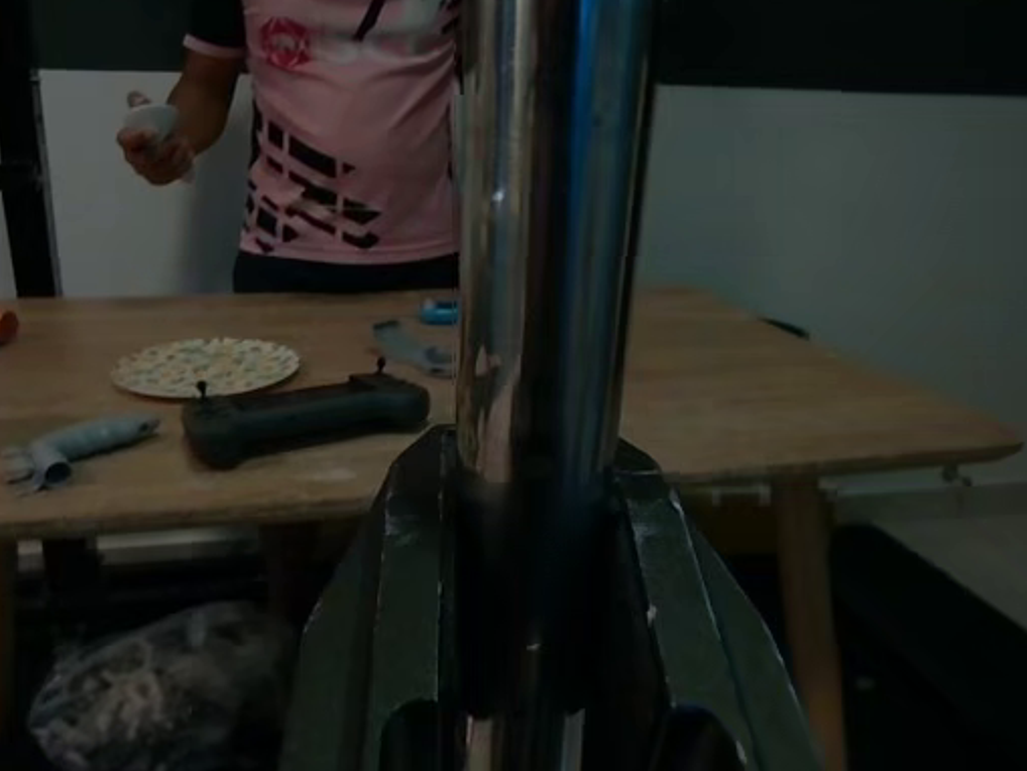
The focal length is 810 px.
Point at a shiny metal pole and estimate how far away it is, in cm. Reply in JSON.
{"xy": [563, 5], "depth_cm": 6.6}
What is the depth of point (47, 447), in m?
0.55
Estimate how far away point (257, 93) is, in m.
1.04
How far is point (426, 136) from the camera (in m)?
1.03
